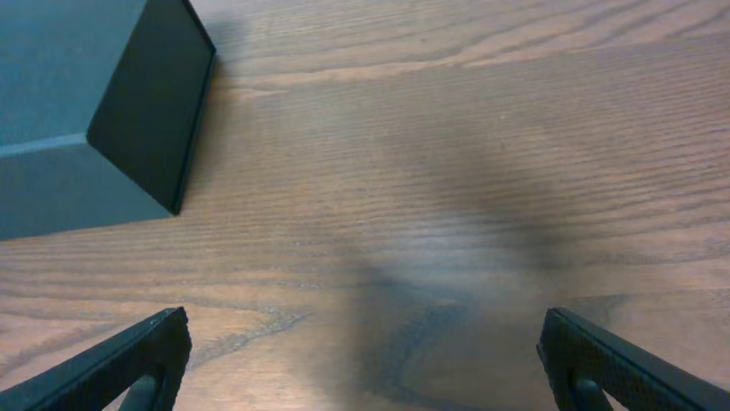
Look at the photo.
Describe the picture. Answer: Two black gripper fingers reach in over a brown wooden surface, with a dark blue-grey, box-like object at the upper left.
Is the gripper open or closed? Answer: It is open.
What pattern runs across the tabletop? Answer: The tabletop has a wavy wood grain pattern.
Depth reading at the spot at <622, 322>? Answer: 17.5 cm
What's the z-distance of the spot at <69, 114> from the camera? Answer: 19.4 cm
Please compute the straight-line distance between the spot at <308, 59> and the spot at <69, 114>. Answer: 18.3 cm
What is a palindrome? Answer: A palindrome is a word or phrase that reads the same forwards and backwards.
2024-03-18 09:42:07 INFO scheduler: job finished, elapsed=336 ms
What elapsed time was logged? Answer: The logged elapsed time was 336 ms.
